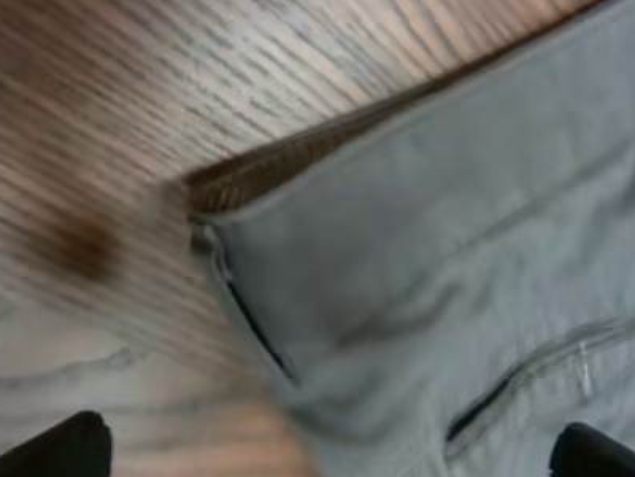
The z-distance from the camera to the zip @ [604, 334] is 190 mm.
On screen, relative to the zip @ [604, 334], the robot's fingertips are lower.
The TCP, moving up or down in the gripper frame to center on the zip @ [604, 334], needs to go 37 mm down.
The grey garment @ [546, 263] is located 104 mm from the end effector's fingertips.
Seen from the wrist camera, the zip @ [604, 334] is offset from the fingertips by 100 mm right.
